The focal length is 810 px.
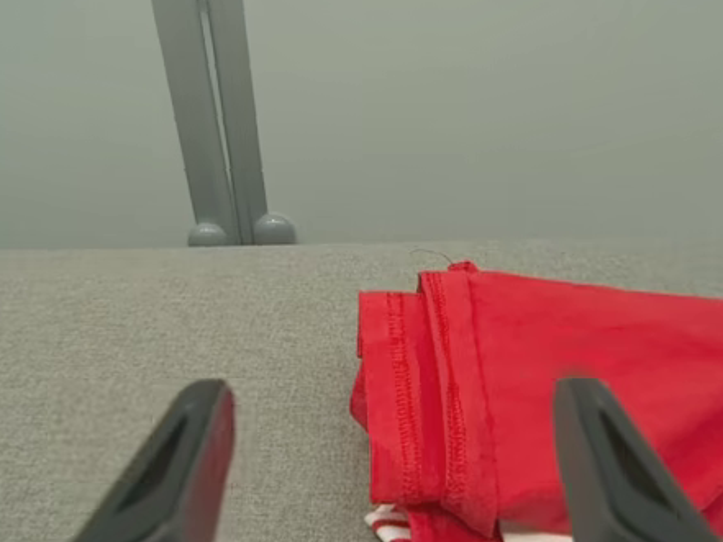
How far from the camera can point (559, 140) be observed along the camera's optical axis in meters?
0.694

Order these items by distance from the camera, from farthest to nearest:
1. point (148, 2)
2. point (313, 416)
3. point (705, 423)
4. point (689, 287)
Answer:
point (148, 2)
point (689, 287)
point (313, 416)
point (705, 423)

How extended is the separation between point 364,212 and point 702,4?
31.5 cm

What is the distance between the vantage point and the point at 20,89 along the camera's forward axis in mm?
671

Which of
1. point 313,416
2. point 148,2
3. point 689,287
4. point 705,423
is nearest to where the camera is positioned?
point 705,423

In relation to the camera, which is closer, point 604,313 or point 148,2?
point 604,313

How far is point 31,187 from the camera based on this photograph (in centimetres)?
71.3

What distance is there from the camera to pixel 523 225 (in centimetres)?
73.7

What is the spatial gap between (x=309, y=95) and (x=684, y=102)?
0.307 metres

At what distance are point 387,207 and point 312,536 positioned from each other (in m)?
0.495

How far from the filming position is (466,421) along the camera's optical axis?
0.831 ft

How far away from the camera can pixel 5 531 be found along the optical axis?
262 millimetres

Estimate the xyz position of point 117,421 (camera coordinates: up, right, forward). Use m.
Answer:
(-0.059, -0.094, 0.310)

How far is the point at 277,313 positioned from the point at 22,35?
40.8cm

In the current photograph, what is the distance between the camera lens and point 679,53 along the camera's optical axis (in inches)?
25.63

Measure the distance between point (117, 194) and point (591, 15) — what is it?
1.379 feet

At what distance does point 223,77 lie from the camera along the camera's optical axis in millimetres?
678

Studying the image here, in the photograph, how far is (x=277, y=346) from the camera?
1.171 ft

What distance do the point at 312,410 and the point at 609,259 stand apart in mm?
205

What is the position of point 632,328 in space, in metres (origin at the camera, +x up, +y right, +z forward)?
(-0.021, 0.097, 0.290)

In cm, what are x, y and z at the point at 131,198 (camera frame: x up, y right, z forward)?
(6.3, -20.2, 72.3)

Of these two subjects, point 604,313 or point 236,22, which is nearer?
point 604,313

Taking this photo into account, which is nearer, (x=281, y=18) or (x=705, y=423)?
(x=705, y=423)
